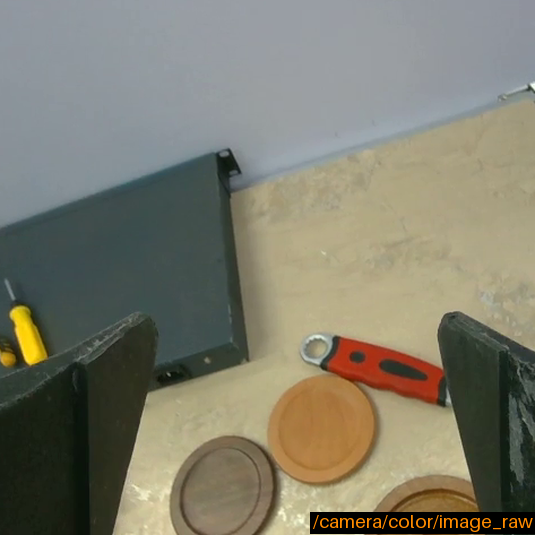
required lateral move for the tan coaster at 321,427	right
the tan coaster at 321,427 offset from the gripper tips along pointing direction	6.8 cm
